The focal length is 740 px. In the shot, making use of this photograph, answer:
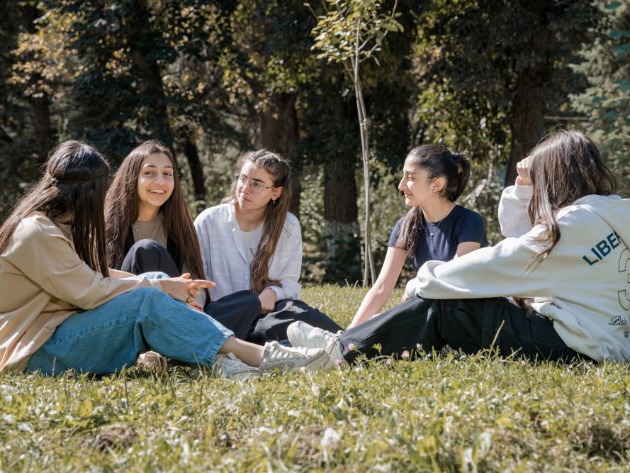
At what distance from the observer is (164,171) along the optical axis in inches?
190

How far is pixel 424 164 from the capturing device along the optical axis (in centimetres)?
463

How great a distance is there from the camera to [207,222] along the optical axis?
5093mm

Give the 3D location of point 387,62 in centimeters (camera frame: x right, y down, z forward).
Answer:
(113, -273, 1161)

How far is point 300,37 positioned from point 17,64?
6042 mm

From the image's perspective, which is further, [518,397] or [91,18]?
[91,18]

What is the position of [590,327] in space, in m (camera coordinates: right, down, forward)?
(1.35, 0.44, 3.62)

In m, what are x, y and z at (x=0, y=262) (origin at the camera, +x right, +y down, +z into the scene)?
(-1.54, 0.12, 3.59)

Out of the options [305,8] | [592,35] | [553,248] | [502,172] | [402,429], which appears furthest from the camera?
[502,172]

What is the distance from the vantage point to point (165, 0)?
12307 mm

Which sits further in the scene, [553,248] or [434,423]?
[553,248]

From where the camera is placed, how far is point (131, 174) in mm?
4841

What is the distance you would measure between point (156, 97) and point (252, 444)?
1101cm

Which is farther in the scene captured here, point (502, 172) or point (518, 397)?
point (502, 172)

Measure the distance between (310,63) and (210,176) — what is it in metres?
10.6

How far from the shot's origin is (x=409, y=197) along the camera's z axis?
4644mm

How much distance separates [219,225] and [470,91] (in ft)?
26.7

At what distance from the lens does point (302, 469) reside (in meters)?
2.40

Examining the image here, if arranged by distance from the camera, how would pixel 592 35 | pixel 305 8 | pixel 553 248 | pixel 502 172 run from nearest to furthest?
pixel 553 248 → pixel 305 8 → pixel 592 35 → pixel 502 172

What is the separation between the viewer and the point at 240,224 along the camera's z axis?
510 centimetres

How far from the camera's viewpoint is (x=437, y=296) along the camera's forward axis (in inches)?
146

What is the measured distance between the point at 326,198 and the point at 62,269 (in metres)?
10.0

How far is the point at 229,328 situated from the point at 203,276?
1.60 ft
